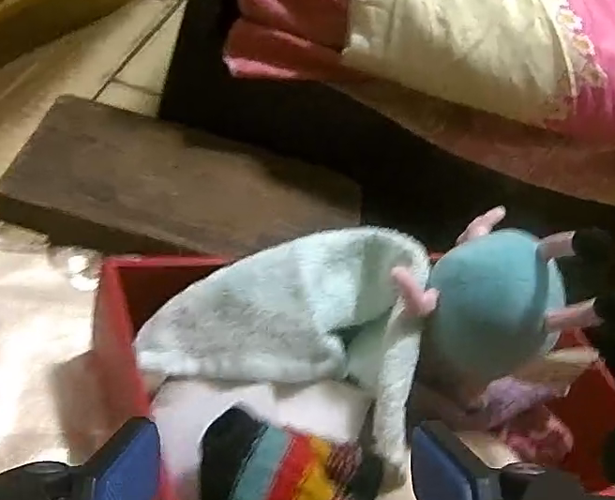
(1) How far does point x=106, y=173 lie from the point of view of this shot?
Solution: 507 mm
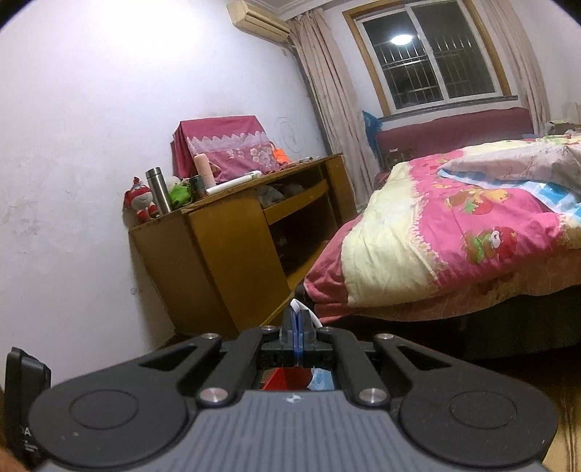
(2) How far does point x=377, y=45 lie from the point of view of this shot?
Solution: 2320 mm
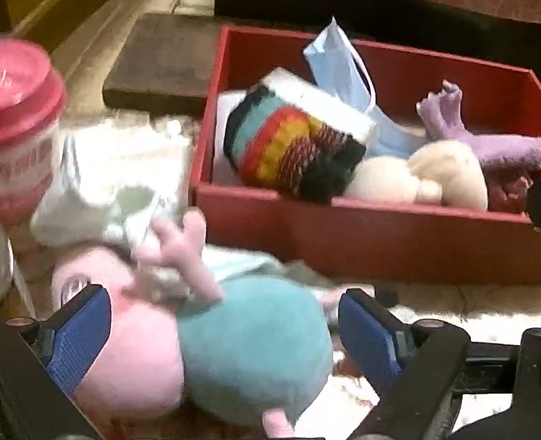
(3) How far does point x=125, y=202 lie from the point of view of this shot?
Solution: 268 mm
